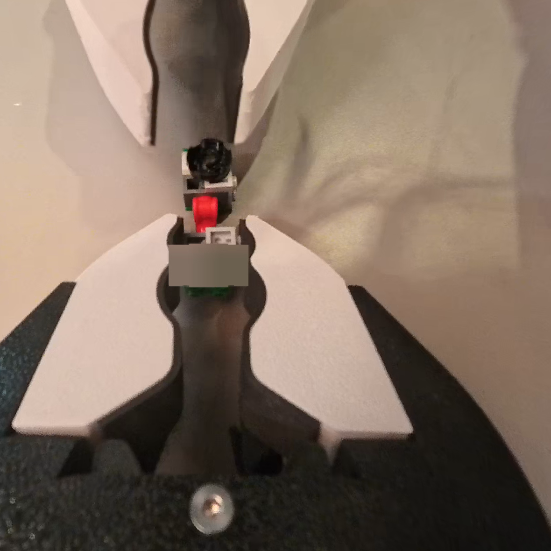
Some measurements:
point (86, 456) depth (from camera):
6.1cm
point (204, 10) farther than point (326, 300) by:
7.1cm
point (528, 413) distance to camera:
14.3cm
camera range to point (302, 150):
15.6cm
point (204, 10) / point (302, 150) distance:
8.7cm
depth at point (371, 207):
15.3cm
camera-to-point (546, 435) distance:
14.2cm
